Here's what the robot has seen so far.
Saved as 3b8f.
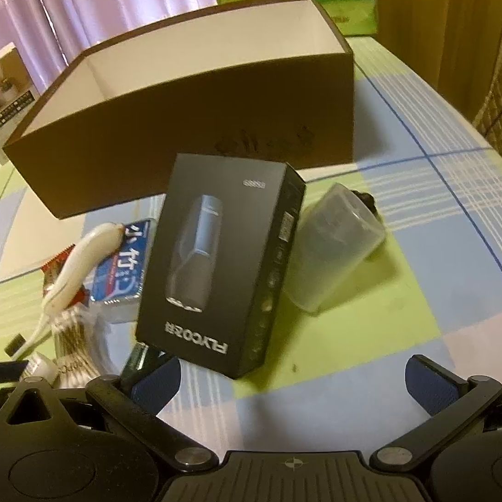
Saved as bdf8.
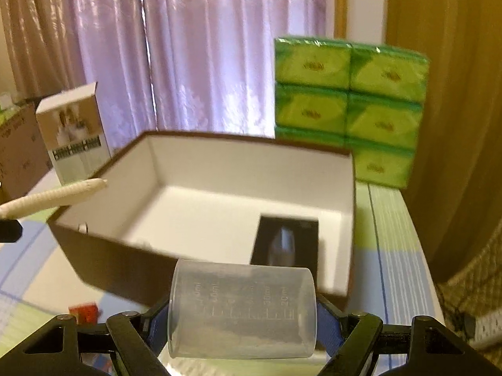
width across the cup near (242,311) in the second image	4.2 centimeters.
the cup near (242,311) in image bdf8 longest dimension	6.4 centimeters.
